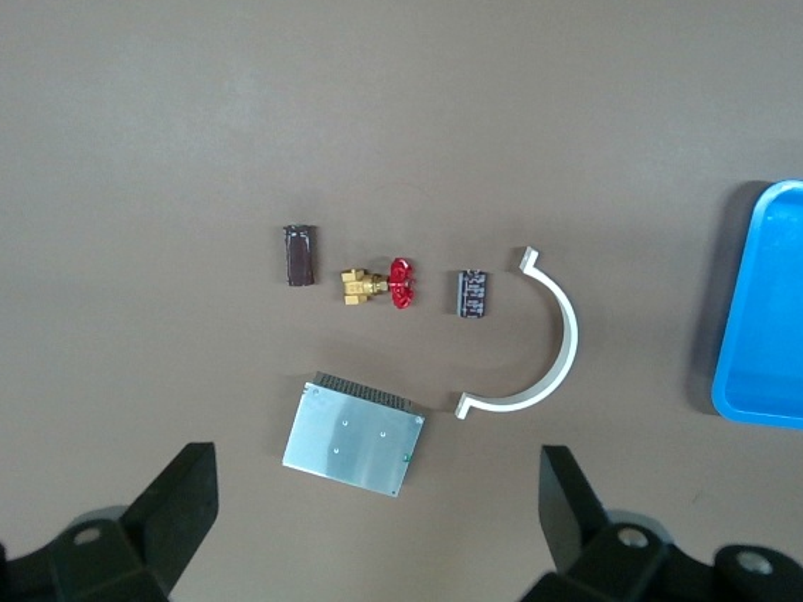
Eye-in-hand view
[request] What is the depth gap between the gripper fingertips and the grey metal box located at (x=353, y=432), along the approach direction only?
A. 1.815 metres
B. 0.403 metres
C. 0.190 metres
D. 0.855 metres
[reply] B. 0.403 metres
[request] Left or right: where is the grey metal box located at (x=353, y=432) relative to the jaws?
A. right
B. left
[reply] B. left
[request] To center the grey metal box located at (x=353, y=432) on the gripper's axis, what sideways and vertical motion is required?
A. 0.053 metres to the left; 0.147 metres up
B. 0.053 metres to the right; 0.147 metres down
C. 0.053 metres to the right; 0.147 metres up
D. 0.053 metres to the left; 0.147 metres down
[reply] D. 0.053 metres to the left; 0.147 metres down
